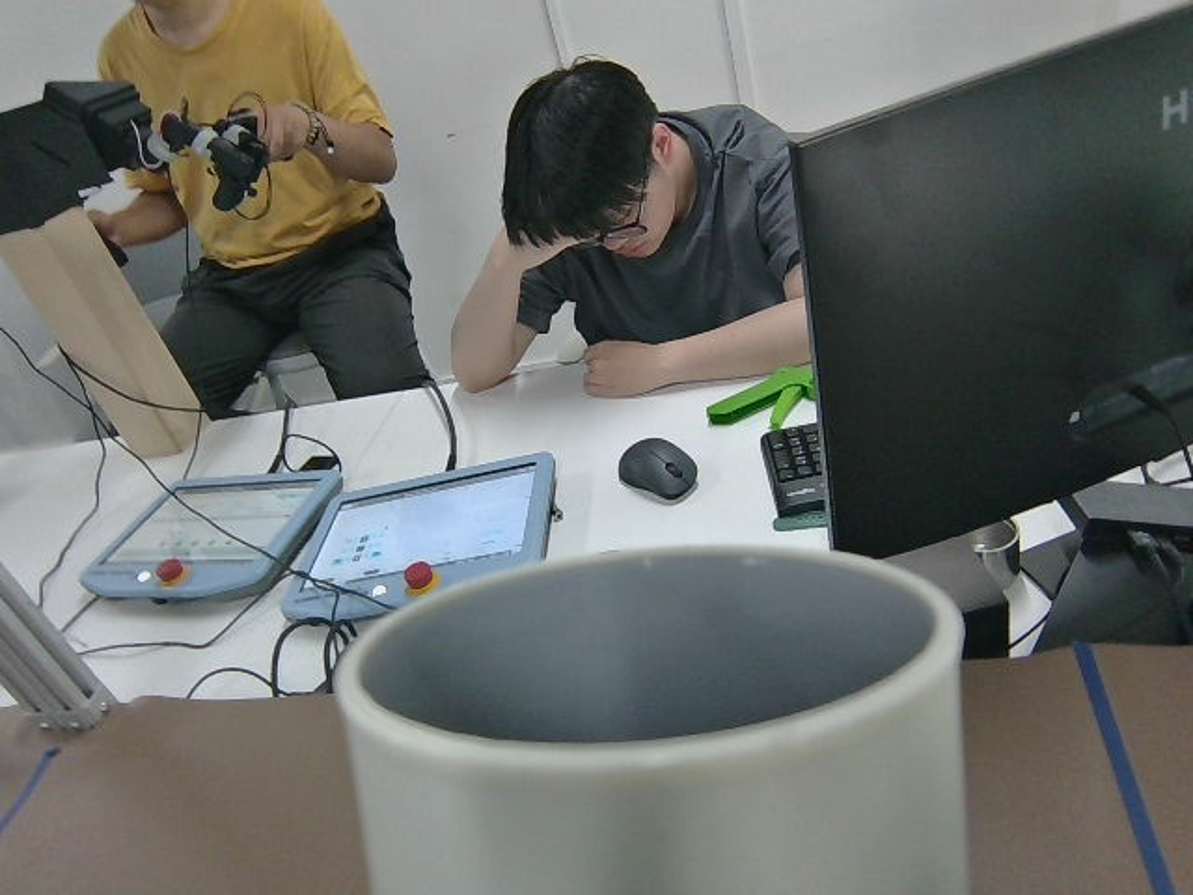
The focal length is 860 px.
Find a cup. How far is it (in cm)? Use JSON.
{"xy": [711, 718], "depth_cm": 15.2}
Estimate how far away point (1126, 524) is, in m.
0.685
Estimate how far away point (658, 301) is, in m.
1.296
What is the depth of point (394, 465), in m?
1.193
